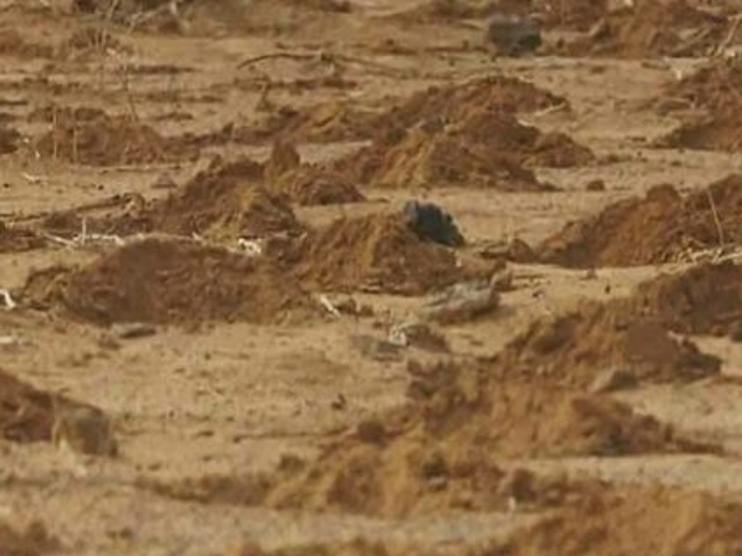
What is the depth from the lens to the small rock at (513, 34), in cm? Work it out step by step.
Opposite edges: (485, 36), (542, 36)
Real size parallel to the image plane ≈ 30.8 cm
Apparent size = 542 − 485 = 57 px
Focal length ≈ 3650 px
Distance = focal length × real size / apparent size = 3650 × 30.8 / 57 = 1972.3 cm
